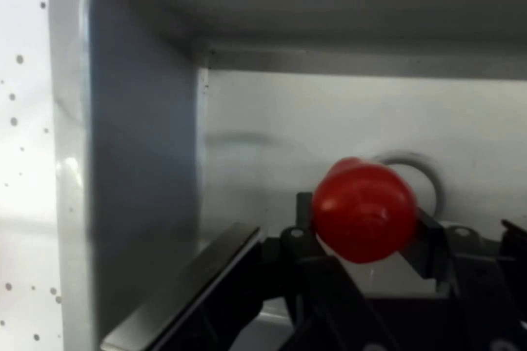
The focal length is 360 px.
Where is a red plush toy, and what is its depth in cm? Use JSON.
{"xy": [363, 205], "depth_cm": 12.9}
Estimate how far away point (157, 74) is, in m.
0.155
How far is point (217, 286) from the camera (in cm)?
9.7
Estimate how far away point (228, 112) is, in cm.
18.4
